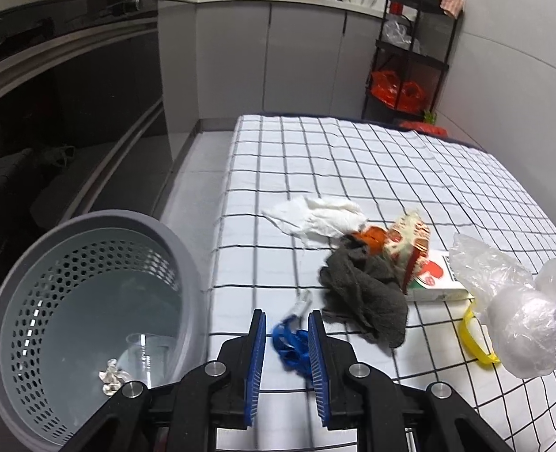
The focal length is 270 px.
depth to the spot at (361, 40) (centimetres)	107.7
the spot at (490, 256) → the spot at (315, 251) length (centimetres)	17.5
range to the spot at (465, 82) (centimetres)	74.9
the spot at (490, 256) vs the spot at (499, 171) closest	spot at (490, 256)
